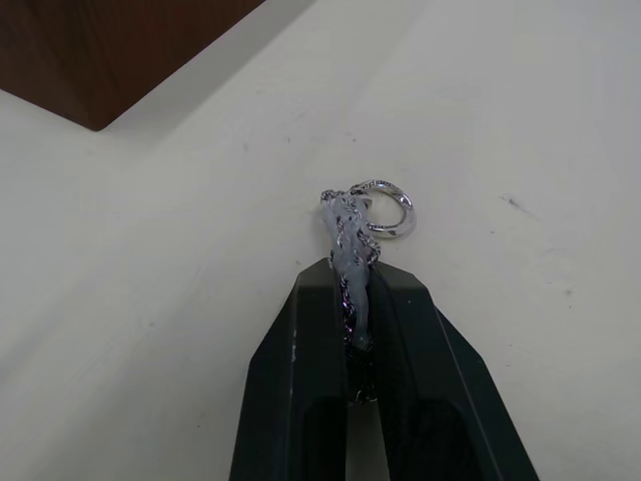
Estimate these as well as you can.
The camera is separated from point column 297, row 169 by 12.3 cm.
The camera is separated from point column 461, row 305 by 9.9 cm.
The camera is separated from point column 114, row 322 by 9.3 cm.
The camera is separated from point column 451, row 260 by 10.6 cm.
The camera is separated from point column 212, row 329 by 9.4 cm.
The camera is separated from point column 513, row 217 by 11.6 cm.
